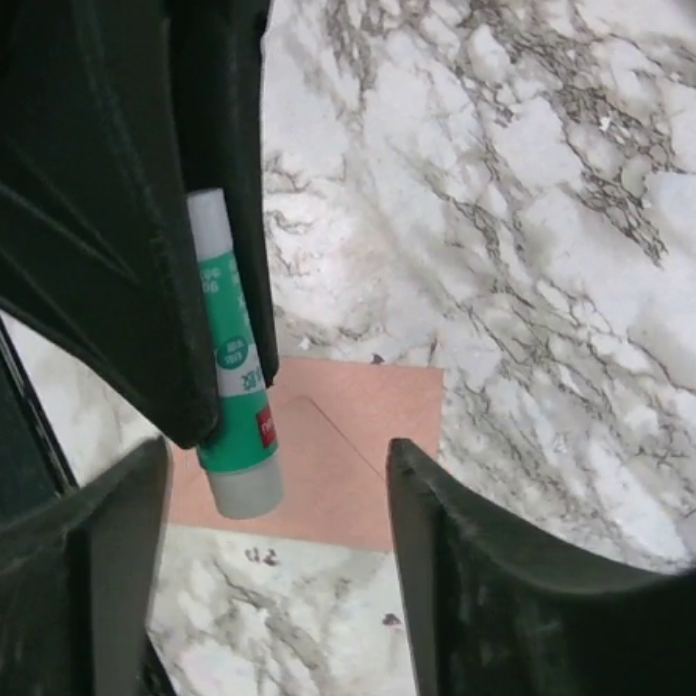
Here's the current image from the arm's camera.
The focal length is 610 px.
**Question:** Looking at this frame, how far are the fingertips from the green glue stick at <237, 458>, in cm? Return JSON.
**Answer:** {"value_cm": 1.7}

